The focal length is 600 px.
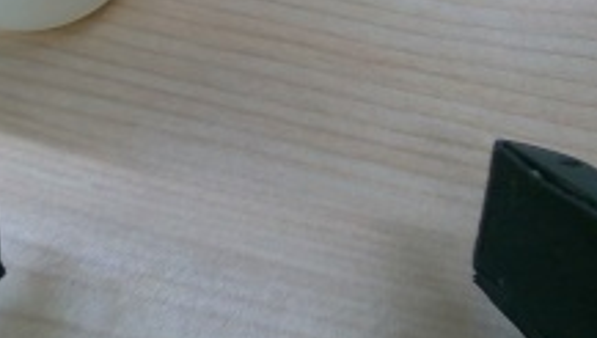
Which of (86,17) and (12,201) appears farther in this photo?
(86,17)

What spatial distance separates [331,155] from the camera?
4.90 inches

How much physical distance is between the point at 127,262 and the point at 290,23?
6.6 cm

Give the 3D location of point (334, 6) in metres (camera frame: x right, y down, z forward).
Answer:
(0.008, -0.038, 0.142)

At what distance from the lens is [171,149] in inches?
4.70

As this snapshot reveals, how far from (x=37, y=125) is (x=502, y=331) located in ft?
0.315

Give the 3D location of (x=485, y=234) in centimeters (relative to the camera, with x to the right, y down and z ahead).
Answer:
(2.7, 1.0, 9.7)

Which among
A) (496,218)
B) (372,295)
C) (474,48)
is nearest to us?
(496,218)

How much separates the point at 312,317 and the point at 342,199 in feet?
0.078

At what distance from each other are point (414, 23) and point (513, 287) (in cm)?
7.2

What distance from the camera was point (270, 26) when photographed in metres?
0.137

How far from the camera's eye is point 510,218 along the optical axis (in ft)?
0.294

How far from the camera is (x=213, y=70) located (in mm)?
129

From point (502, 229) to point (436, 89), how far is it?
2.00 inches

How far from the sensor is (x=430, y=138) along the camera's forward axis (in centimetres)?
13.0

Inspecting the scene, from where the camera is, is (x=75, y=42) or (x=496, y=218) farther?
(x=75, y=42)

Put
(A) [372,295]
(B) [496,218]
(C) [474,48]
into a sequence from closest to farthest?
1. (B) [496,218]
2. (A) [372,295]
3. (C) [474,48]

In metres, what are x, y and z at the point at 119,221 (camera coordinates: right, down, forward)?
(-0.034, 0.010, 0.111)

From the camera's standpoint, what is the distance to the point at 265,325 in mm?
108

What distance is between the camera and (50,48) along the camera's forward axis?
0.125 meters

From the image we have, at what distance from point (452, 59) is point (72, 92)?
84mm

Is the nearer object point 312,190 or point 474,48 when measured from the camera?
point 312,190

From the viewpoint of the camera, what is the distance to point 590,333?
3.08 inches
